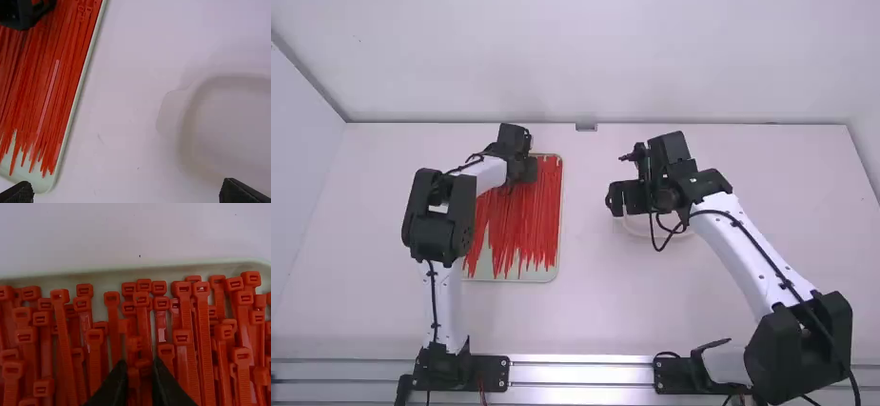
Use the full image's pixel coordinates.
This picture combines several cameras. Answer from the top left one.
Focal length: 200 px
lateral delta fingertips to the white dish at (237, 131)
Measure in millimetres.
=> right: 138 millimetres
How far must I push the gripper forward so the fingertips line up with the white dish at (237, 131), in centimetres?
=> approximately 14.6 centimetres
